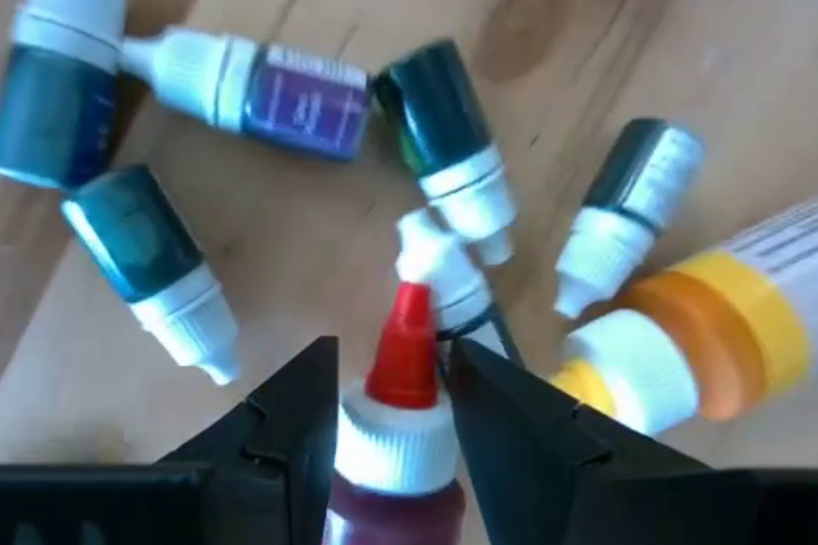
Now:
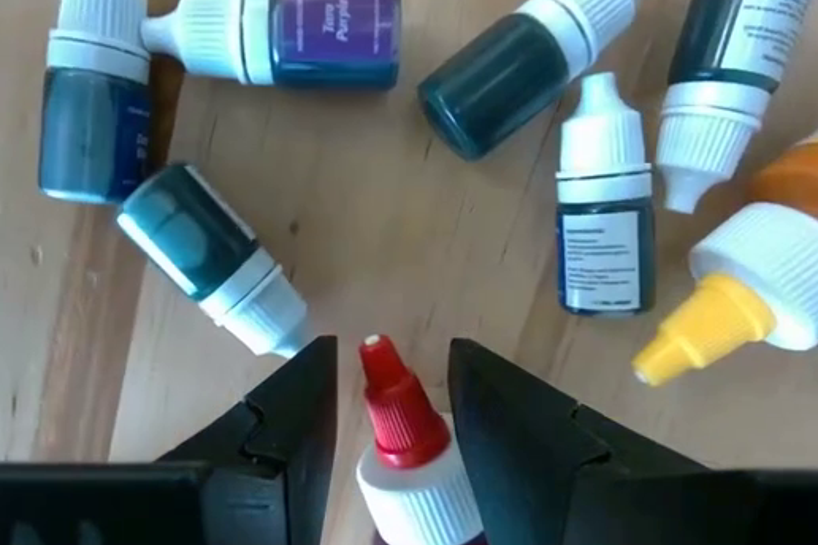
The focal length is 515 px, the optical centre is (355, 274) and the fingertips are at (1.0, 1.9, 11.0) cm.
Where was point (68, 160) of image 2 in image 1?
[23, 140]
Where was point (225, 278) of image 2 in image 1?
[166, 285]
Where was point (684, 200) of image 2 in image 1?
[570, 304]
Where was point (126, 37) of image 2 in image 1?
[110, 33]
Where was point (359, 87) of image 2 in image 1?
[316, 156]
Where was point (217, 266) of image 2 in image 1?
[160, 272]
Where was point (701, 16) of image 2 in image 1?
[618, 161]
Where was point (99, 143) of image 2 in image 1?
[60, 128]
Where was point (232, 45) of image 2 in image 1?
[207, 91]
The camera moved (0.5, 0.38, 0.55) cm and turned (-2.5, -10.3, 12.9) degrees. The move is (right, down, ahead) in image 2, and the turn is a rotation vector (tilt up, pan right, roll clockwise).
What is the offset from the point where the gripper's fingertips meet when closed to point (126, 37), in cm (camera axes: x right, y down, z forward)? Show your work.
In image 1: (110, 33)
Lens distortion: small
With the camera's turn undone = (110, 33) rotated by (2.5, 10.3, -12.9) degrees = (166, 72)
Disparity in x = 166 - 126 = 40 px
Pixels from centre = 166 - 355 = -189 px
Depth = (focal length × move right - pixels from centre × move ahead) / disparity = (515 × 0.5 - (-189) × 0.55) / 40 = (257.5 - (-103.95)) / 40 = 361.45 / 40 = 9.0 cm
Right of the camera = (x - centre x) × depth / focal length = (126 - 355) × 9.0 / 515 = -4.0 cm
Down from the camera = (y - centre y) × depth / focal length = (37 - 274) × 9.0 / 515 = -4.1 cm
Offset = (right, down, depth) - fingertips = (-4.0, -4.1, 9.0) - (1.0, 1.9, 11.0) = (-5.0, -6.0, -2.0) cm
Between the fingers? no
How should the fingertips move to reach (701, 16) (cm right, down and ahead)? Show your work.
In image 1: (618, 161)
Lens distortion: small
With the camera's turn undone = (618, 161) rotated by (2.5, 10.3, -12.9) degrees = (711, 48)
Disparity in y = 48 - 16 = 32 px
Pixels from centre = 48 - 274 = -226 px
Depth = (focal length × move down - pixels from centre × move ahead) / disparity = (515 × 0.38 - (-226) × 0.55) / 32 = (195.7 - (-124.3)) / 32 = 320 / 32 = 10.0 cm
Right of the camera = (x - centre x) × depth / focal length = (701 - 355) × 10.0 / 515 = 6.7 cm
Down from the camera = (y - centre y) × depth / focal length = (16 - 274) × 10.0 / 515 = -5.0 cm
Offset = (right, down, depth) - fingertips = (6.7, -5.0, 10.0) - (1.0, 1.9, 11.0) = (5.7, -6.9, -1.0) cm
Between the fingers? no
